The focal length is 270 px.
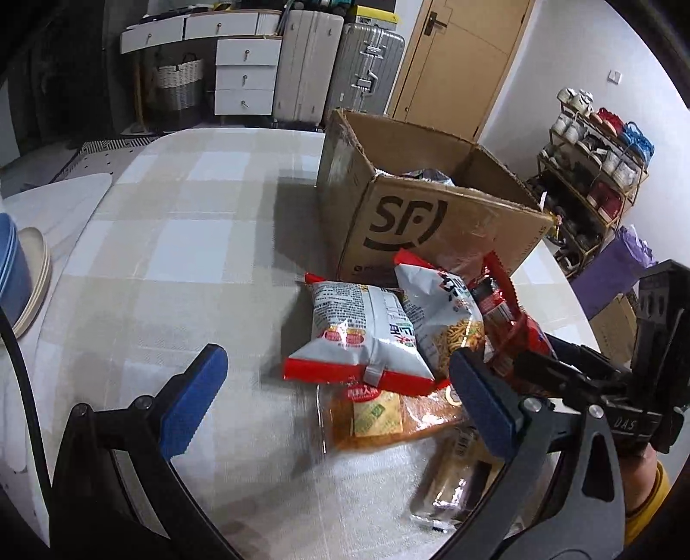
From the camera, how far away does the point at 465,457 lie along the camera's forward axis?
0.448 ft

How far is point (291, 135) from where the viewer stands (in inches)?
15.83

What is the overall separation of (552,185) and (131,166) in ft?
7.822

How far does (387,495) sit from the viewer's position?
12.5 centimetres

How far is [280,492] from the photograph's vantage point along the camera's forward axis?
0.118 metres

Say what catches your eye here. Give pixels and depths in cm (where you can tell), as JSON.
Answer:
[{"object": "shoe rack", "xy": [595, 172]}, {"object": "orange packet", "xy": [379, 418], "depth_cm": 13.4}, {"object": "checked table", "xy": [173, 241], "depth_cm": 21.9}, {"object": "open cardboard box", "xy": [431, 224], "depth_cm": 17.6}, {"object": "white-and-red bag", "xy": [362, 332], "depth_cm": 14.5}]

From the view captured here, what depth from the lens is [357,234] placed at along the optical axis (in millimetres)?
177

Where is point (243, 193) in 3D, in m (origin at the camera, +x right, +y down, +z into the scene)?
(-0.109, -0.095, 0.283)

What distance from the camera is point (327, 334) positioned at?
0.466ft

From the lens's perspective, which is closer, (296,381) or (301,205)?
(296,381)

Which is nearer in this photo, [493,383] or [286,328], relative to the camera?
[493,383]

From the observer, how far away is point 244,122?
1516 mm

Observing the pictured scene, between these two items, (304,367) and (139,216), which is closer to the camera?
(304,367)

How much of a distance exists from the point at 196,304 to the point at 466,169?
0.377 metres

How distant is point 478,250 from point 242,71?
167.4 cm

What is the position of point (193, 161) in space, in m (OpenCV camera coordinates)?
(-0.202, -0.159, 0.308)

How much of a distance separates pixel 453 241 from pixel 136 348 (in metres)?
0.255

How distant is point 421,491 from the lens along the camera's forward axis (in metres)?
0.128
